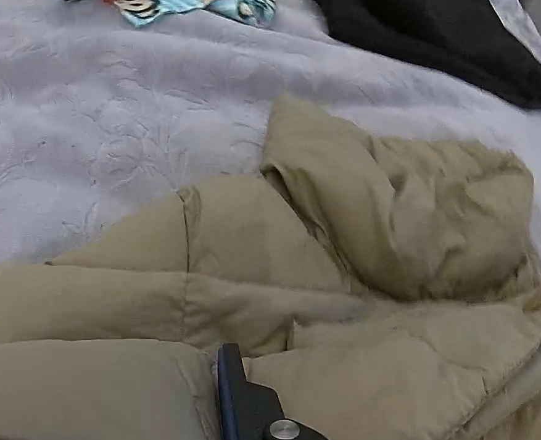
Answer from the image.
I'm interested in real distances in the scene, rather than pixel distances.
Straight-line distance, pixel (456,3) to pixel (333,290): 56.6 cm.
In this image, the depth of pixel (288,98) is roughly 26.9 cm.
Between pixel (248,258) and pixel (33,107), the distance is 20.0 cm.
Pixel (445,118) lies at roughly 38.8 cm from the camera.
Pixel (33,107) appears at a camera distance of 23.9 cm.
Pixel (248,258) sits 20.1 cm from the camera.
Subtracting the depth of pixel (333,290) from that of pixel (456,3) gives 28.4 cm.
